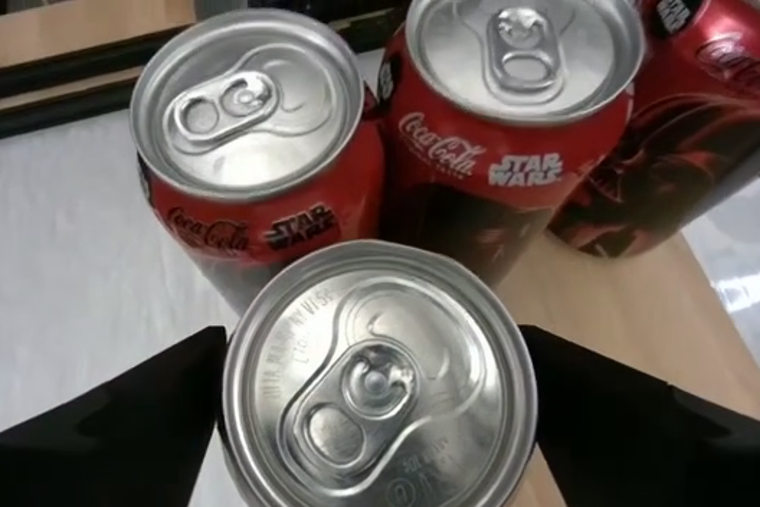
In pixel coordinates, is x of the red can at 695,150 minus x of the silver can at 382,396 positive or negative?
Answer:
Positive
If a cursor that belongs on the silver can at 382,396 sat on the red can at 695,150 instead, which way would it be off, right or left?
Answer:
Right
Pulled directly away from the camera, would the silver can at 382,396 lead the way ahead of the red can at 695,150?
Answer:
No
